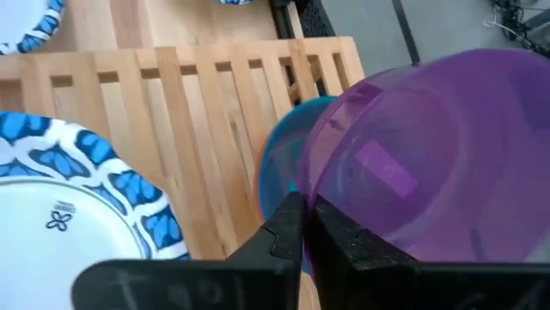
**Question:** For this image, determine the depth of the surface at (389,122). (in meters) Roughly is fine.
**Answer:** 0.13 m

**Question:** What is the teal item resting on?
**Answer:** It is resting on the slatted wooden rack.

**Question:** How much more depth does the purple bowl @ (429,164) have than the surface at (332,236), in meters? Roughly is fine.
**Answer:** 0.07 m

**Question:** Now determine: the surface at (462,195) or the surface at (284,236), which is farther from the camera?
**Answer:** the surface at (462,195)

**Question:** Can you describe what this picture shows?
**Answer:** A black gripper is at the rim of a translucent purple container, above a slatted wooden rack with a teal item on it and blue-and-white patterned dishes nearby.

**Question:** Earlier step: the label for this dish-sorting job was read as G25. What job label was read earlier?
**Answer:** G25

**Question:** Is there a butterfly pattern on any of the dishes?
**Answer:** Yes, there are butterflies around the rim of a dish.

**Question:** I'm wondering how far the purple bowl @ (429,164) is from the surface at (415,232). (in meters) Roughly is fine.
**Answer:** 0.04 m

